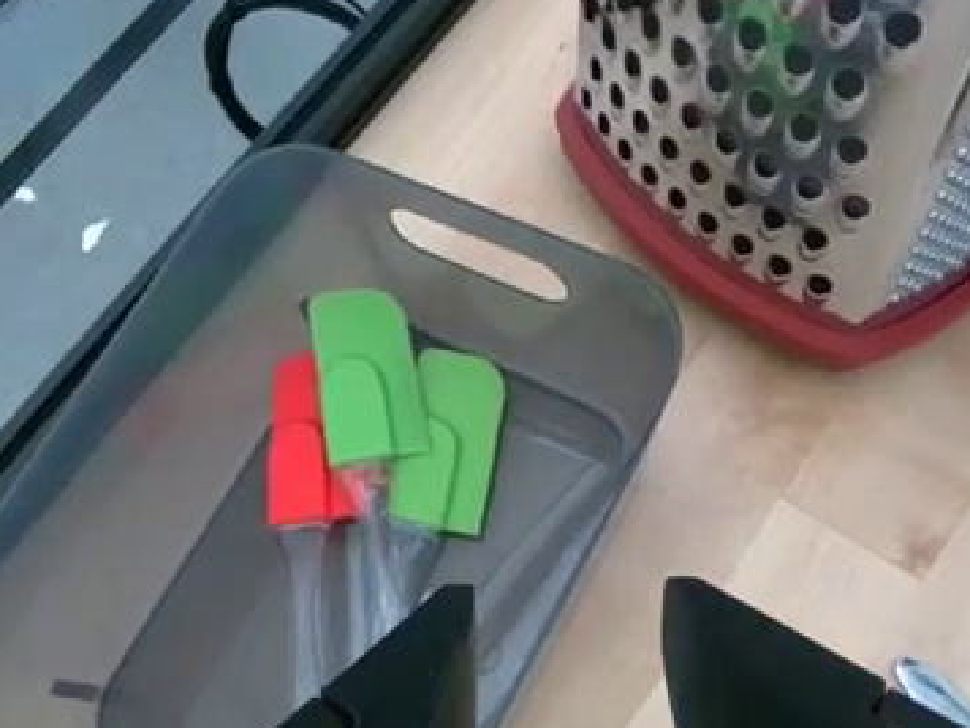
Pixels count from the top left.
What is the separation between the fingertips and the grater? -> 16.1 centimeters
